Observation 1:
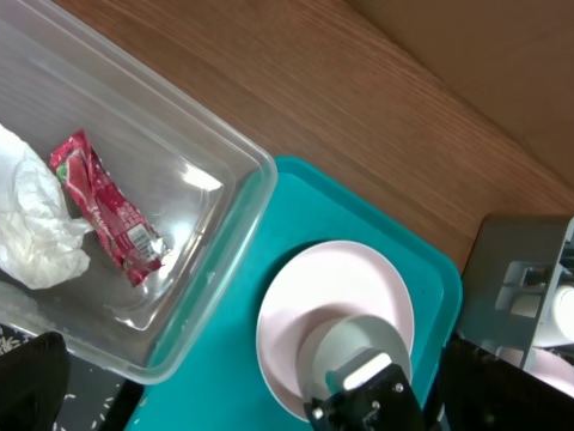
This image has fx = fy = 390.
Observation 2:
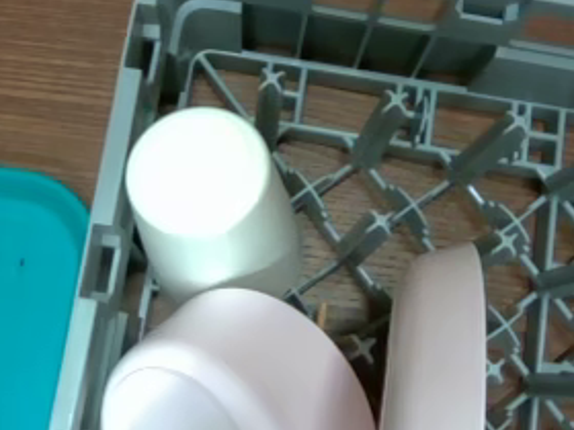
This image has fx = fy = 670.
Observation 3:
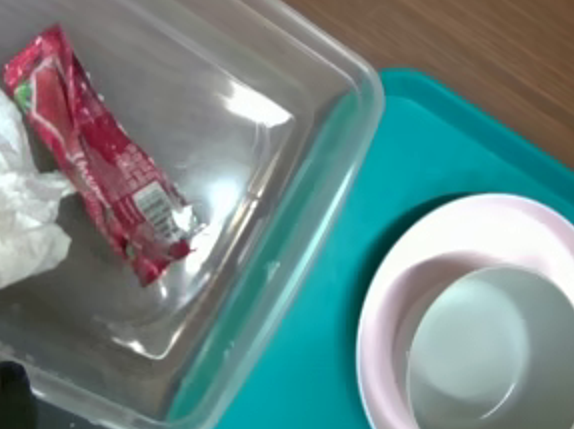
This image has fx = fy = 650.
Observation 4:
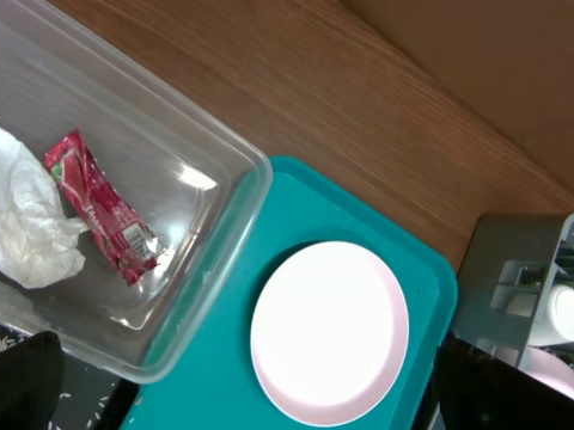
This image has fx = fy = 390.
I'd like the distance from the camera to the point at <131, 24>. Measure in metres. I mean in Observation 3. 0.360 m
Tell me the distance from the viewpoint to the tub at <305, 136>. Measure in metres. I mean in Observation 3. 0.381 m
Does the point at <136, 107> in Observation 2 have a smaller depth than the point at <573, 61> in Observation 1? Yes
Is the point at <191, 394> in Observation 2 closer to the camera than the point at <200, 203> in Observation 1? Yes
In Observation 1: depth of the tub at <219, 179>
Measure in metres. 0.379 m
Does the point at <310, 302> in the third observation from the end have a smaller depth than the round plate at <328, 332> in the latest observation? Yes
